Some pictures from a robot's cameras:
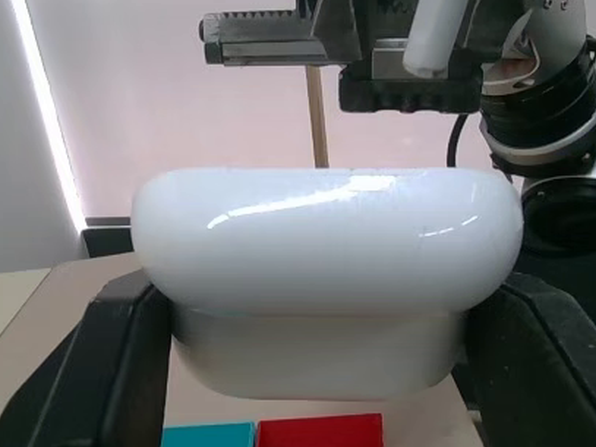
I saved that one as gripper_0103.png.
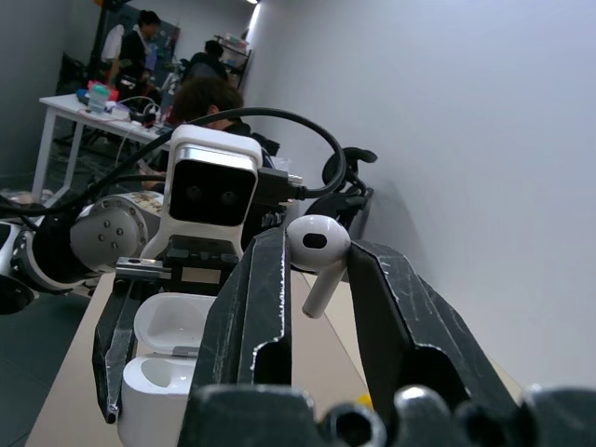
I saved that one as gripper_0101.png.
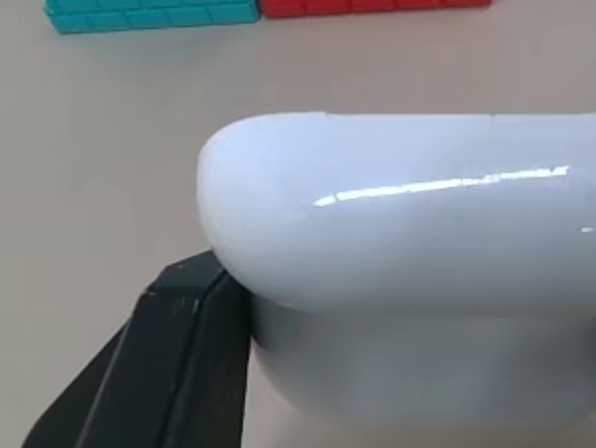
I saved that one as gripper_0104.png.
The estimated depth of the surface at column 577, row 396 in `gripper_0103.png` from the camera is 6.4 centimeters.
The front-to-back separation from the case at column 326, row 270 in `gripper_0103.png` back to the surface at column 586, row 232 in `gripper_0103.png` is 26.8 centimeters.
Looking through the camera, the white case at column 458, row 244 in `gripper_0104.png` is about 7.1 centimeters away.
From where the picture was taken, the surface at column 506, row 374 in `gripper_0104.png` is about 9.1 centimeters away.
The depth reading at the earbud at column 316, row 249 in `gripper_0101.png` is 10.0 centimeters.
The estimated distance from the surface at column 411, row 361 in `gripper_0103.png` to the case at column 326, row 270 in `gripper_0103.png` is 2.7 centimeters.
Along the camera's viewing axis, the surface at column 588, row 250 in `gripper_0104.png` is 6.9 centimeters out.
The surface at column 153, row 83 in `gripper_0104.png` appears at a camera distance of 23.5 centimeters.
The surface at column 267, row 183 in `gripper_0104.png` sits 7.5 centimeters from the camera.
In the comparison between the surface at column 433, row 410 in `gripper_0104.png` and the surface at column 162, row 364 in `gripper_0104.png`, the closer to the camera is the surface at column 162, row 364 in `gripper_0104.png`.
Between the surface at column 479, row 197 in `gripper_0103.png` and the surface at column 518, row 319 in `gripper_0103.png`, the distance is 1.7 centimeters.
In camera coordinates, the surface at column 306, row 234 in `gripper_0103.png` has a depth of 7.6 centimeters.
